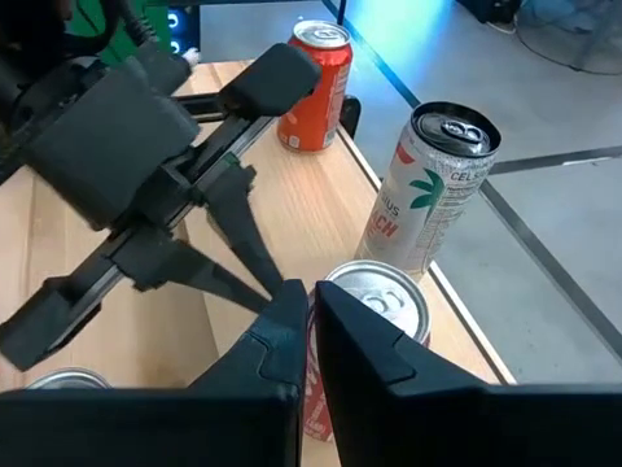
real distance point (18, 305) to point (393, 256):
32.1 cm
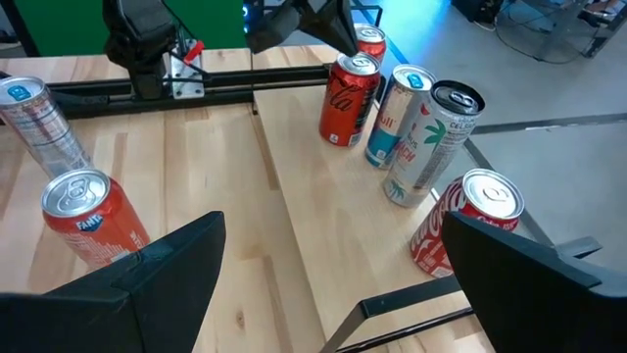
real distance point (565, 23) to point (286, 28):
313.6 cm
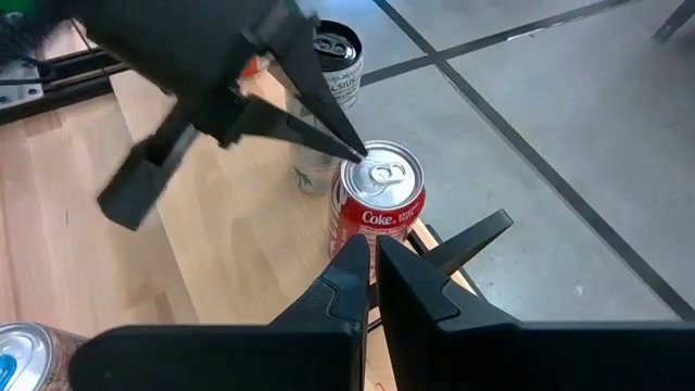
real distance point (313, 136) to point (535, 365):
15.9 cm
